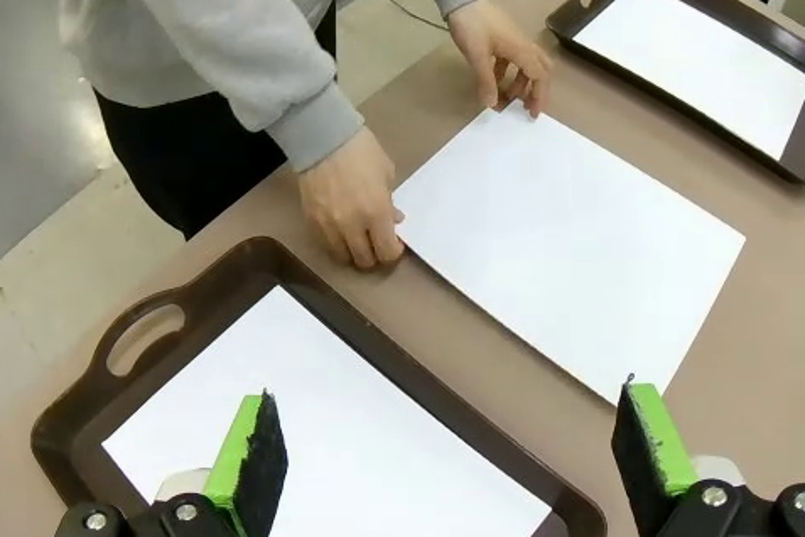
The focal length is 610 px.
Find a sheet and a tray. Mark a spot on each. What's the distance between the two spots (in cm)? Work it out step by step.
Sheet: at (594, 264), depth ≈ 55.8 cm
Tray: at (804, 162), depth ≈ 63.9 cm
Difference in the image plane ≈ 31.5 cm
Depth difference = 63.9 − 55.8 = 8.1 cm
Distance = √(difference in the image plane² + depth difference²) = √(31.5² + 8.1²) = 32.5 cm
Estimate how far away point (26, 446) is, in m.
0.43
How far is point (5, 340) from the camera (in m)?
1.37
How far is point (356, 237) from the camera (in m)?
0.51
